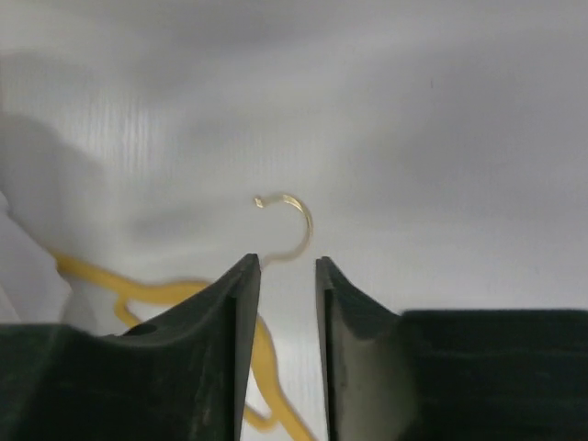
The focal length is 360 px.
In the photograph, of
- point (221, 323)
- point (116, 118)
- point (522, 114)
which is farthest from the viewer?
point (116, 118)

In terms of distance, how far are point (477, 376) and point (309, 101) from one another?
258mm

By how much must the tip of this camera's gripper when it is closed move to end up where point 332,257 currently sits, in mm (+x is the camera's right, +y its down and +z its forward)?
(26, 12, 117)

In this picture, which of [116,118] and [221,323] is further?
[116,118]

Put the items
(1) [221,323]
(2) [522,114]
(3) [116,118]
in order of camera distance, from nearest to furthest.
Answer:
(1) [221,323]
(2) [522,114]
(3) [116,118]

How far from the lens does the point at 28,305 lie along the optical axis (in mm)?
288

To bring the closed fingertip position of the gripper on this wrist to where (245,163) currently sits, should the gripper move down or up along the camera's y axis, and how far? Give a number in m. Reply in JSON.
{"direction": "up", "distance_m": 0.057}

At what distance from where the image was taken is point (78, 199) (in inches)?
11.21

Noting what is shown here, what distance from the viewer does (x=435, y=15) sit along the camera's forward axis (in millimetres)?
259

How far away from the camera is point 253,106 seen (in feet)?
0.892

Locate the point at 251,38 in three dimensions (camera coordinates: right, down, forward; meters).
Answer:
(-0.038, -0.136, 0.272)

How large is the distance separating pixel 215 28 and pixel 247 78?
0.153 ft

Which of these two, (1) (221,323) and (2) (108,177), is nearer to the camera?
(1) (221,323)

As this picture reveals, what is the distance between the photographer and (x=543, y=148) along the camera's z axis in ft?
0.830

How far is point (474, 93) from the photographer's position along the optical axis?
0.844 ft

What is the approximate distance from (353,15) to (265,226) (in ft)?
0.556

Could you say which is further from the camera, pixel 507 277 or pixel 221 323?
pixel 507 277

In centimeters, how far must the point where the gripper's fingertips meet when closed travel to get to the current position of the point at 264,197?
12.8

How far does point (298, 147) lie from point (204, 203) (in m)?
0.083

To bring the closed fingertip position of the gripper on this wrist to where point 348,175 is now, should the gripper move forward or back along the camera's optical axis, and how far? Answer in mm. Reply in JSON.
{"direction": "forward", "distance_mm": 116}

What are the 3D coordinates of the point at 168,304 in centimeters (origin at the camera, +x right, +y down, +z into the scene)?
(-10.2, 6.7, 27.8)

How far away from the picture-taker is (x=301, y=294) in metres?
0.269

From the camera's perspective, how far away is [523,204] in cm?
25.4

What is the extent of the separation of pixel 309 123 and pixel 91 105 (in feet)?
0.571

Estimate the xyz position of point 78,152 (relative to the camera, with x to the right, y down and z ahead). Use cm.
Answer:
(-17.7, -5.2, 28.5)

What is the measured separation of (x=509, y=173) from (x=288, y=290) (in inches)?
7.11

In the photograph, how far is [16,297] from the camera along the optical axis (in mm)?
289
